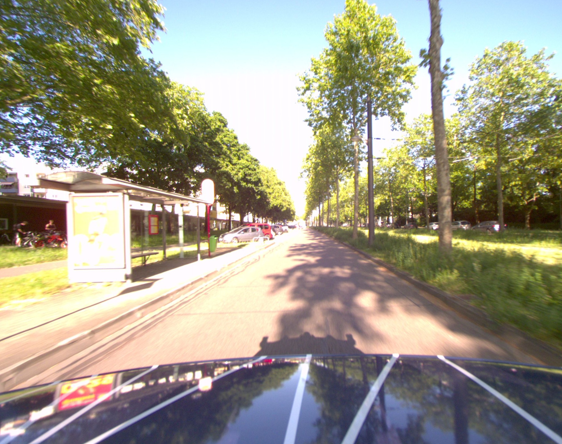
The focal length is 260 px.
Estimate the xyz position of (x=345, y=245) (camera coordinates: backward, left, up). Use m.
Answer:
(-17.16, -4.53, -1.64)

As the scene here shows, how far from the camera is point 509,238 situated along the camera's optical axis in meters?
15.0

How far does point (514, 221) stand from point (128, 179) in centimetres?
5218

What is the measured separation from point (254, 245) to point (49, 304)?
44.3 feet

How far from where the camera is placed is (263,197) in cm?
4296

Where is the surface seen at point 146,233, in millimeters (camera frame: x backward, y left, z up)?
(-9998, 4805, -430)

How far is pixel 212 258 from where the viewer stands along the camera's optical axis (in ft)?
40.3

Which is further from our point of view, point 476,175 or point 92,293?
point 476,175

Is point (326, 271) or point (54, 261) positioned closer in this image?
point (326, 271)

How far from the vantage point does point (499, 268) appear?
5190 millimetres

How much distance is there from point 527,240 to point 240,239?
19.6 m

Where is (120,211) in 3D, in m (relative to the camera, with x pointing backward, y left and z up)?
(-6.74, 3.84, 0.26)

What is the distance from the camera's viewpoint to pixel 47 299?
5905mm

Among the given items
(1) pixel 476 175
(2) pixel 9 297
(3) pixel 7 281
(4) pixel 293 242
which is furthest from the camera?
(1) pixel 476 175

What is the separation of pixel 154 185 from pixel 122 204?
17.0 m

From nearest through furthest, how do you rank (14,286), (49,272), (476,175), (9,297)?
(9,297), (14,286), (49,272), (476,175)

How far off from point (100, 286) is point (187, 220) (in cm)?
5366

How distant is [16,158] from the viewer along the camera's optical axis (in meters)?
19.4

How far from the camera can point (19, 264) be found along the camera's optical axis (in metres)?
10.6

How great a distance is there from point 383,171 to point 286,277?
41945 mm

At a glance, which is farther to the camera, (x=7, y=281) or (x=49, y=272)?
(x=49, y=272)

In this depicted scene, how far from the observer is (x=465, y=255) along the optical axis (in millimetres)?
8245

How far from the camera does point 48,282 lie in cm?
741
